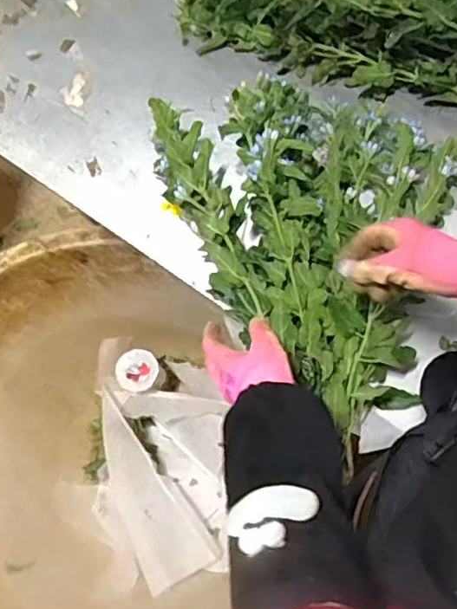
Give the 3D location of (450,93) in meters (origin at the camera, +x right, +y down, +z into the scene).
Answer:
(0.282, -0.270, 0.706)

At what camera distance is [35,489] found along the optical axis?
50.11 inches

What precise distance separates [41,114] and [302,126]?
0.342m

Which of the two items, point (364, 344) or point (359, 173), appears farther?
point (359, 173)

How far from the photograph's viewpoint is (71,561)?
126.9 centimetres

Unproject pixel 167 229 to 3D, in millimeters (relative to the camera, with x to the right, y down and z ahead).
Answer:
(-72, -94, 728)

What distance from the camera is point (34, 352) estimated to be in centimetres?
120.3

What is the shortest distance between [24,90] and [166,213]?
260 millimetres

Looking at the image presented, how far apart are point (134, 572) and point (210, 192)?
956 millimetres

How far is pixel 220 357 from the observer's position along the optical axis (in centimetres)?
58.5

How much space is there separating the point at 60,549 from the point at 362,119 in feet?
3.461

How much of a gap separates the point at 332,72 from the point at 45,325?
73.1 cm

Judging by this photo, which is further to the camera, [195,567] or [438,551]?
[195,567]

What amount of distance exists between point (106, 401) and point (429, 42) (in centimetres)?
100.0

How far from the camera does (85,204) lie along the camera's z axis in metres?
0.755

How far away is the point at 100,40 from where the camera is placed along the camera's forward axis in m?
0.793

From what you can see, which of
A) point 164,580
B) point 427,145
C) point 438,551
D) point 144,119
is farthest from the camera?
point 164,580

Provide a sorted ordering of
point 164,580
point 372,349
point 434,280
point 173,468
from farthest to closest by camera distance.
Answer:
point 173,468
point 164,580
point 372,349
point 434,280

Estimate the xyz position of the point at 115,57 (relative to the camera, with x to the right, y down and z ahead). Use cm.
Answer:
(-14.7, -32.9, 78.7)

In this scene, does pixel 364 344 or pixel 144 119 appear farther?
pixel 144 119

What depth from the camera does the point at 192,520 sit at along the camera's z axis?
4.269 ft

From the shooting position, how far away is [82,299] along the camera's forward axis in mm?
1116

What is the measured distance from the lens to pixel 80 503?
1390mm
